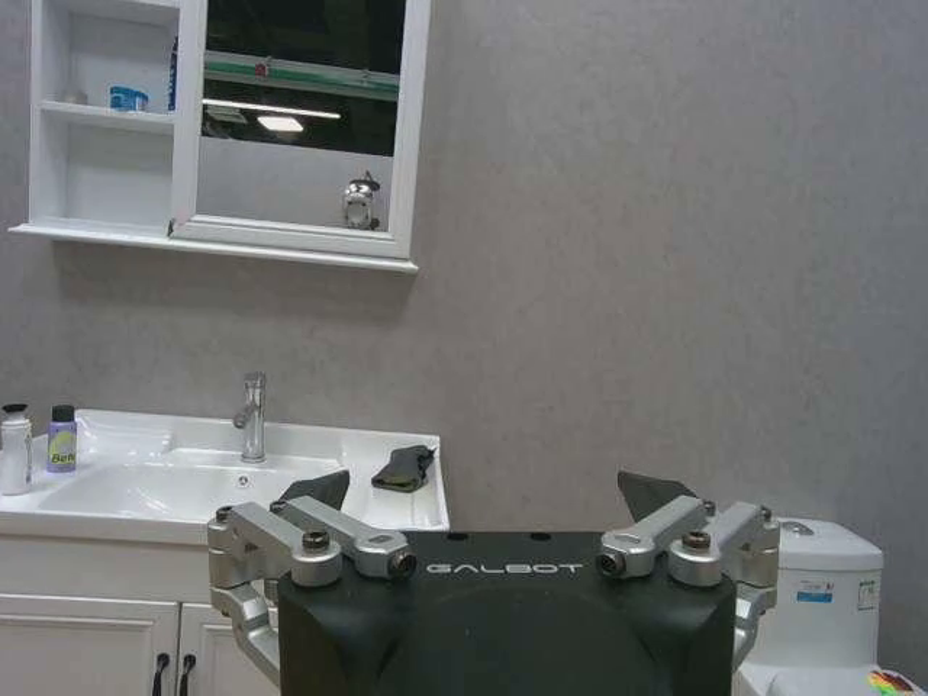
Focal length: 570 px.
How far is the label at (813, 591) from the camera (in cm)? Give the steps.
True size: about 7.5 cm
Endpoints: (796, 591), (833, 591)
Apparent size = 833 - 796 = 37 px
Depth = focal length * true size / apparent size = 570 * 7.5 / 37 = 115.5 cm
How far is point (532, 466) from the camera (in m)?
1.24
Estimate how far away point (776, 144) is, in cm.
120.8
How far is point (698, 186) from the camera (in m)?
1.21
